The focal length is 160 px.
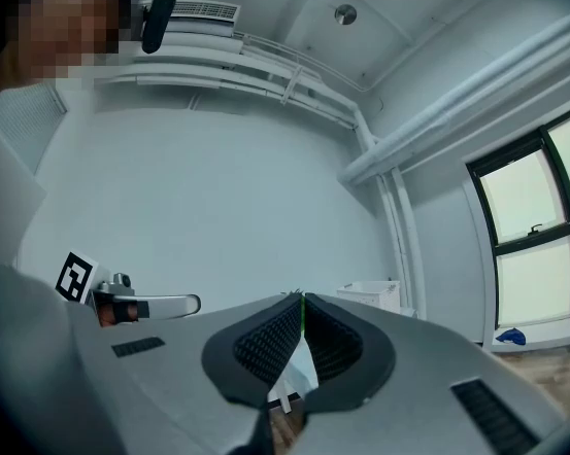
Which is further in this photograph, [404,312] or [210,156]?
[210,156]

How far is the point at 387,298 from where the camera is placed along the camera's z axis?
73.0cm

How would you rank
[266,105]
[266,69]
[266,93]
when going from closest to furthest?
1. [266,69]
2. [266,93]
3. [266,105]

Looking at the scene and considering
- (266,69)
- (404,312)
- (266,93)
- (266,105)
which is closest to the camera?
(404,312)

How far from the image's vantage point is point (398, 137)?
3.088ft

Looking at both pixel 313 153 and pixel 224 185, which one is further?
pixel 313 153

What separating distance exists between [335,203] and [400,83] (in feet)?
5.32

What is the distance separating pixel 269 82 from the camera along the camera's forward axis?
1125 millimetres

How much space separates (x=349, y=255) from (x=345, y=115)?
64.37 inches

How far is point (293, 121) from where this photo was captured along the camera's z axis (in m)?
1.62

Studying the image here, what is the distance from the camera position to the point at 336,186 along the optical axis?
162.7 centimetres

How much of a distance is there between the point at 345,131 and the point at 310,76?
3.444 ft

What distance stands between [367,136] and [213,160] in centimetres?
144.1

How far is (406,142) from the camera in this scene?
39.27 inches

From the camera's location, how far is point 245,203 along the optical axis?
120.9 cm

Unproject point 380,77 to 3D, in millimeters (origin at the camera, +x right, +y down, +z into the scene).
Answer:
(1141, -1838, 1203)

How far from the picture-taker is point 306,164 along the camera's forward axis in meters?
1.54

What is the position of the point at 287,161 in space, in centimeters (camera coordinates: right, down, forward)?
(1.2, -65.0, 145.0)

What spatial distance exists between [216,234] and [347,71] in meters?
2.44

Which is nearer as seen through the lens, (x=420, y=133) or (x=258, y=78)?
(x=420, y=133)

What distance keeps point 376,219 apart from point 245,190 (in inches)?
62.38

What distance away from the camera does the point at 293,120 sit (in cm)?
162.3

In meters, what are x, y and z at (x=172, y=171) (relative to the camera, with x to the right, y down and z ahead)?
(-0.872, -0.410, 1.035)
